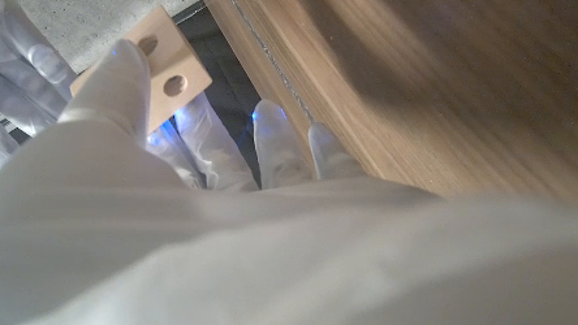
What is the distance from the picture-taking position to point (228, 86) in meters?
0.681

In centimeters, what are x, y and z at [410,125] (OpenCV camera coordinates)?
(6.4, -1.9, 17.4)

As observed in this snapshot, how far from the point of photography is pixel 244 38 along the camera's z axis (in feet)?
1.592

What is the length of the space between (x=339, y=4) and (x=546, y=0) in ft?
0.344

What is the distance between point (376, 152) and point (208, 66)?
1.919 feet

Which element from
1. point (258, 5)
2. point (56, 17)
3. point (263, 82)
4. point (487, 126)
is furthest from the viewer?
point (56, 17)

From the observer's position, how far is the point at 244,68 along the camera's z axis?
25.79 inches

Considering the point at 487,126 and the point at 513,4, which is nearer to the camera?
the point at 513,4

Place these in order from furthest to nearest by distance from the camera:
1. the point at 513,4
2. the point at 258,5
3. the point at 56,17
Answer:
the point at 56,17
the point at 258,5
the point at 513,4

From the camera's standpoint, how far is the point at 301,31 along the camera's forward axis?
0.245 m

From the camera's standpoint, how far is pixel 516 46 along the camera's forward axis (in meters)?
0.102

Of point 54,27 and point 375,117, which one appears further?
point 54,27

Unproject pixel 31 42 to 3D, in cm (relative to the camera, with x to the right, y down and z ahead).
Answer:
(-16.2, -7.1, 15.7)

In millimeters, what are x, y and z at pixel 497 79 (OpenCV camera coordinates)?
(68, -25, 113)

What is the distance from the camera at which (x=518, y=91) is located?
10.9cm

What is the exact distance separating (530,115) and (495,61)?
1.9 cm

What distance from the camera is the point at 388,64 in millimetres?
164

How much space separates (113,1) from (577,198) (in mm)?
871

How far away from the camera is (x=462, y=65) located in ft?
0.401

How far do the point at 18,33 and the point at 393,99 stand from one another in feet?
0.741

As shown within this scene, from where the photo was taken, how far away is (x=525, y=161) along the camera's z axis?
0.121 meters

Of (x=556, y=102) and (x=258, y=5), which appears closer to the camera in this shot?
(x=556, y=102)

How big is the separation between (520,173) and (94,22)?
88.2 centimetres
